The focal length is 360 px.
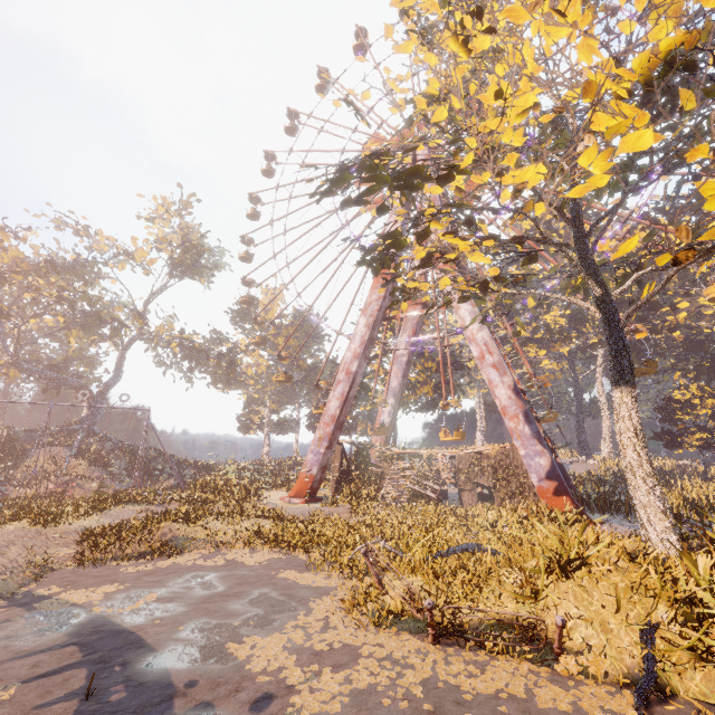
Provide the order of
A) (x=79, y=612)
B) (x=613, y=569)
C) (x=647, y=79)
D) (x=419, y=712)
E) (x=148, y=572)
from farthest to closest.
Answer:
1. (x=148, y=572)
2. (x=79, y=612)
3. (x=613, y=569)
4. (x=647, y=79)
5. (x=419, y=712)

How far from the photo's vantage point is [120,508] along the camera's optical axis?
16.5 meters

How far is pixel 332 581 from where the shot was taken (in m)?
9.54

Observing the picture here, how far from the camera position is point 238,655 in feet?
19.3

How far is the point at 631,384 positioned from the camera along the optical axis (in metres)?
8.48

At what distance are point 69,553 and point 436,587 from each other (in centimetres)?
1145

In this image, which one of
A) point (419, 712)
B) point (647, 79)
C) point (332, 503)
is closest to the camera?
point (419, 712)

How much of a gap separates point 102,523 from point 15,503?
31.7 ft

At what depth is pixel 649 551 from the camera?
23.4ft

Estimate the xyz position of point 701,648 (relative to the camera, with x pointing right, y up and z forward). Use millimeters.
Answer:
(5296, -4487, 5512)

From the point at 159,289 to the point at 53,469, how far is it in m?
24.0

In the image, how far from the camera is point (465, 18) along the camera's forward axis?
645 centimetres

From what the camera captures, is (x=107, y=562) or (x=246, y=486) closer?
(x=107, y=562)

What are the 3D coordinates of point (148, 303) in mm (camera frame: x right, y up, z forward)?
(-25983, 6721, 44344)

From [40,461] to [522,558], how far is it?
122ft

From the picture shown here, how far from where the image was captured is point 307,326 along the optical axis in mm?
63781

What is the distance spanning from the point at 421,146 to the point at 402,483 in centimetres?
1747

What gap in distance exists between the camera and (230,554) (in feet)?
39.0

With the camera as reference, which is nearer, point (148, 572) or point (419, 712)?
point (419, 712)

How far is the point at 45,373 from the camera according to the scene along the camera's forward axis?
1361 inches

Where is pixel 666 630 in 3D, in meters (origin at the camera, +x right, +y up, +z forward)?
(4.65, -4.12, 5.39)

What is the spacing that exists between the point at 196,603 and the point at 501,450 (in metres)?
16.9

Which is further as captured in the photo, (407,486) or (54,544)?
(407,486)
